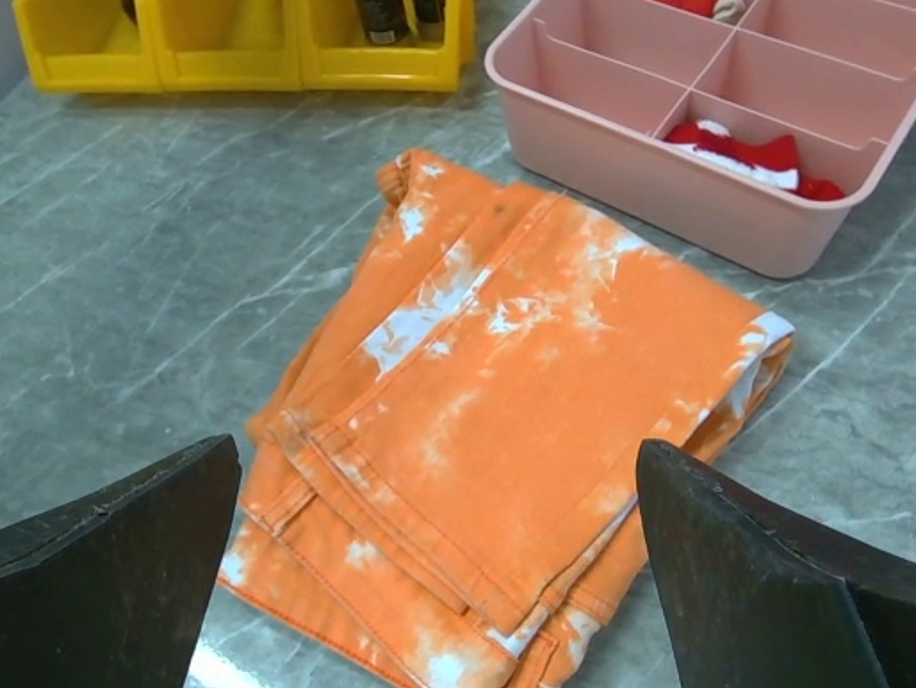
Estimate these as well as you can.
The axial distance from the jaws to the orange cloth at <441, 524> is 8.8 centimeters.
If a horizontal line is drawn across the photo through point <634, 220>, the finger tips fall below it.
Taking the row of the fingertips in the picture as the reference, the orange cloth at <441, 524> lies below it.
